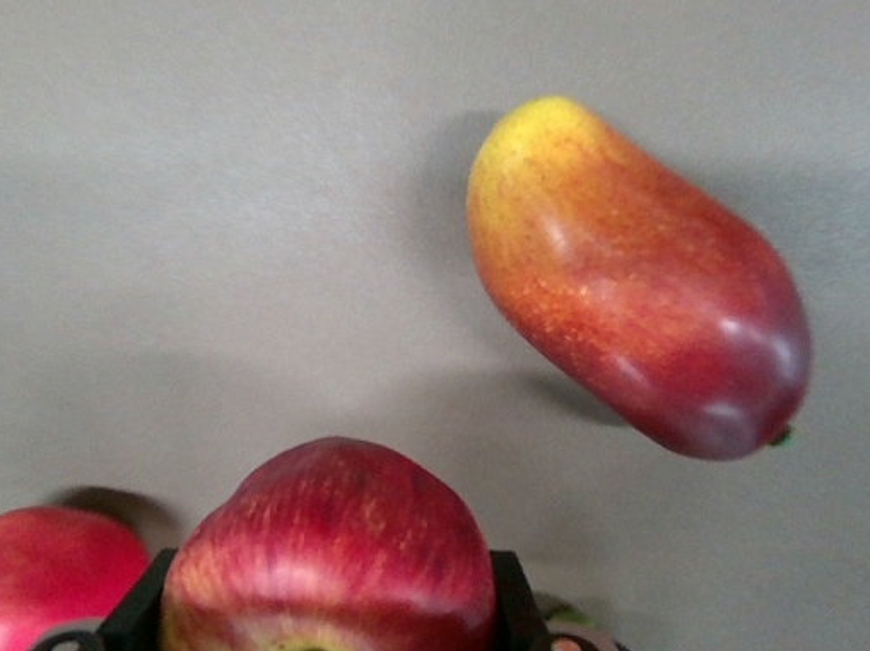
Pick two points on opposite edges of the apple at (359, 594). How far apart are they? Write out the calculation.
Physical size ≈ 6.3 cm
Opposite edges: (163, 594), (494, 594)
Size in pixels = 494 − 163 = 331 px
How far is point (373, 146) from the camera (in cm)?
22.5
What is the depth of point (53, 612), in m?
0.22
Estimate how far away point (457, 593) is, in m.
0.12
